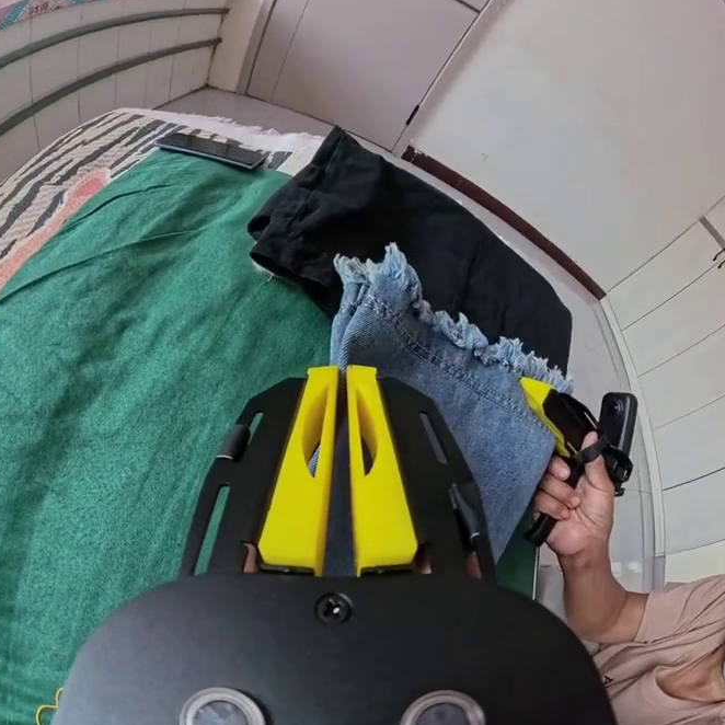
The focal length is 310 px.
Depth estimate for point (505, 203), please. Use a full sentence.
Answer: Relative to the camera, point (505, 203) sits at a depth of 2.24 m.
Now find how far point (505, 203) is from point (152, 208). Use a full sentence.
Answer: Point (505, 203) lies at a distance from point (152, 208) of about 2.65 m.
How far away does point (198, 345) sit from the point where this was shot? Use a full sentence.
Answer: The camera sees point (198, 345) at a depth of 0.32 m.
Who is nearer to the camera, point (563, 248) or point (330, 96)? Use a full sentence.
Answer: Of point (563, 248) and point (330, 96), the lower depth value goes to point (330, 96).
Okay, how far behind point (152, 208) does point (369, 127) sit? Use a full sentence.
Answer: Behind point (152, 208), at a greater camera distance, sits point (369, 127), by 1.63 m.
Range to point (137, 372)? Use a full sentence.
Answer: The camera is separated from point (137, 372) by 0.28 m.
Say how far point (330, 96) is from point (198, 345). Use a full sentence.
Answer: Going straight from point (330, 96) to point (198, 345) covers 2.47 m.
